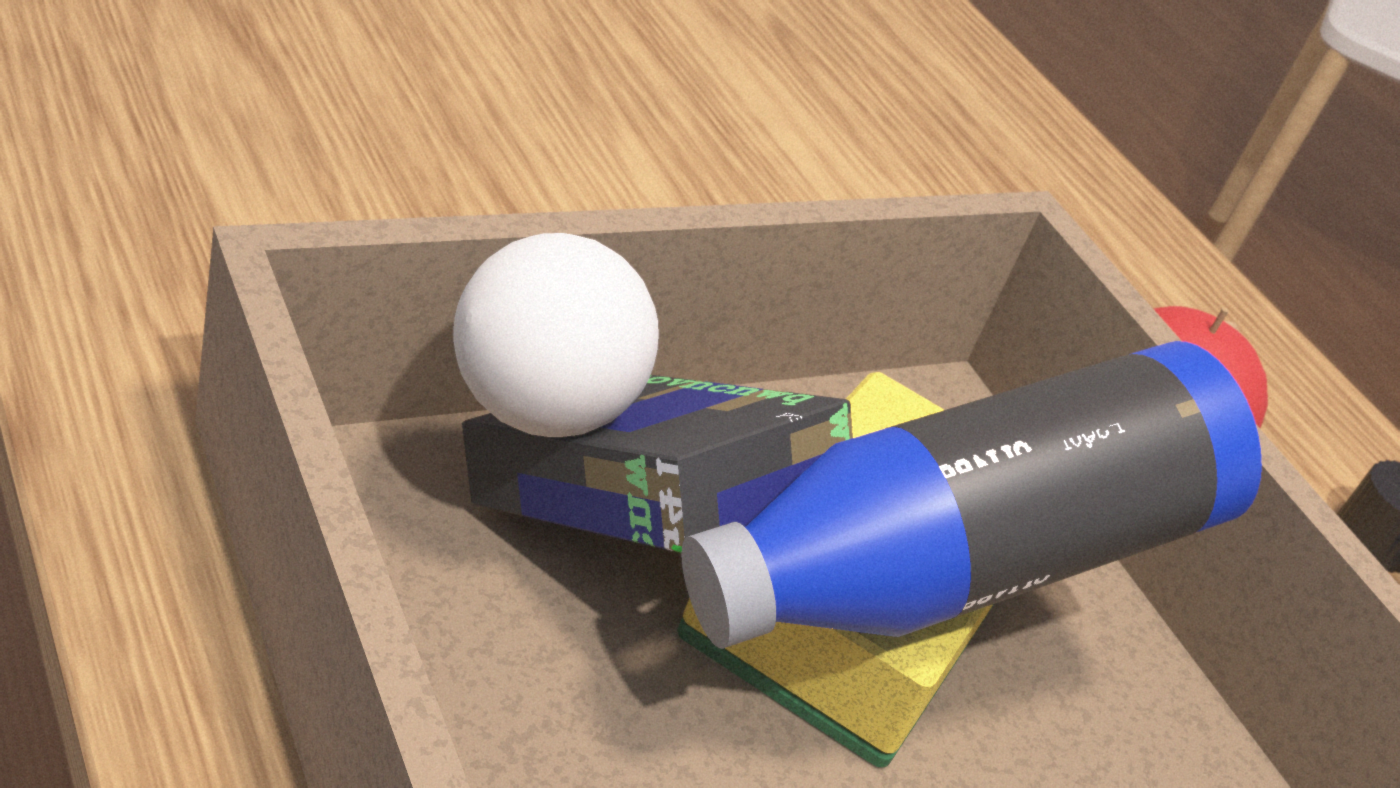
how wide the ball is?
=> 55 mm
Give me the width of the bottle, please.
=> 52 mm
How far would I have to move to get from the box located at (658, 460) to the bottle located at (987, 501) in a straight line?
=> 86 mm
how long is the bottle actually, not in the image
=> 160 mm
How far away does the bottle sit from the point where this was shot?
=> 417 mm
